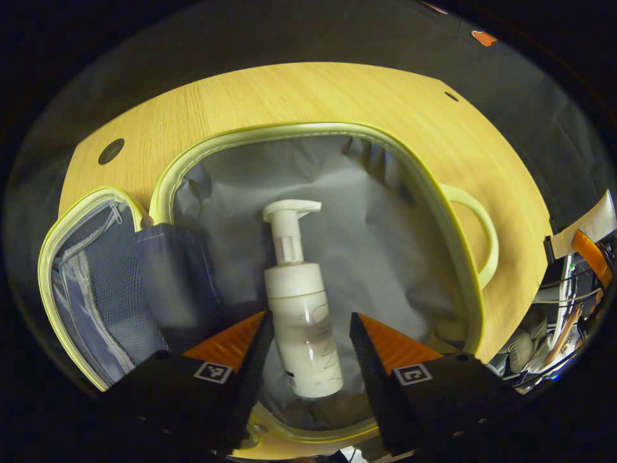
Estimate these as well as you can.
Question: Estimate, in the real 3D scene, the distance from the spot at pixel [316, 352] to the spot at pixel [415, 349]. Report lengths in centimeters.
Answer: About 7.0 centimeters apart.

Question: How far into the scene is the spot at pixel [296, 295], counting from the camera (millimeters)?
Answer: Estimated at 132 millimeters.

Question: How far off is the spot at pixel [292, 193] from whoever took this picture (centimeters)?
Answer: It's about 19.9 centimeters away.

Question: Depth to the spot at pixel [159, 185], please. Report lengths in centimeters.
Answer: Close to 13.1 centimeters.

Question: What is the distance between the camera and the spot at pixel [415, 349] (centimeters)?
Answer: Close to 7.8 centimeters.

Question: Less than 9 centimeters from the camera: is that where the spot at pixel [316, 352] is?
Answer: no

